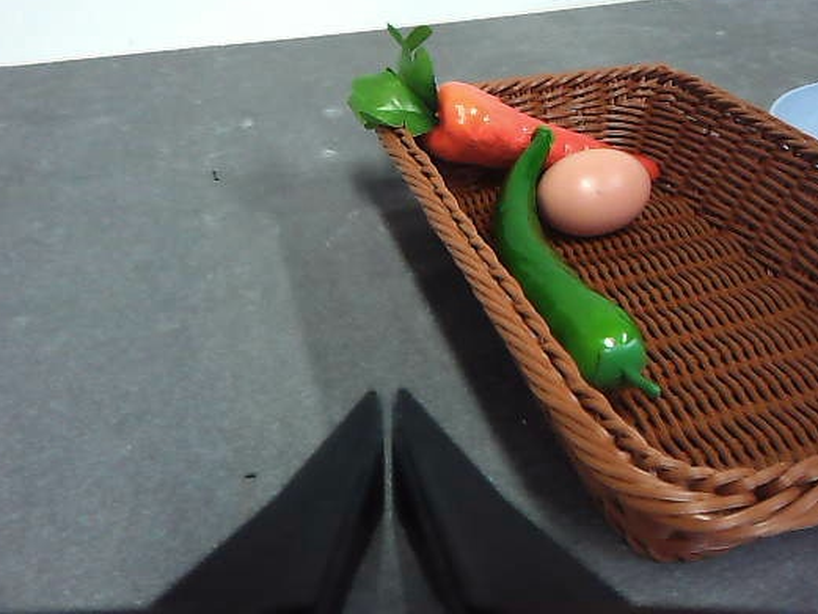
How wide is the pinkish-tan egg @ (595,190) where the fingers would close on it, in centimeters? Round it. 6 centimeters
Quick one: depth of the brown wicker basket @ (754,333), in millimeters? 311 millimeters
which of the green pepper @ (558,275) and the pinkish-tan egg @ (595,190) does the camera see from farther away the pinkish-tan egg
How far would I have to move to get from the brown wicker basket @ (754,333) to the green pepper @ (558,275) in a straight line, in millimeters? 94 millimeters
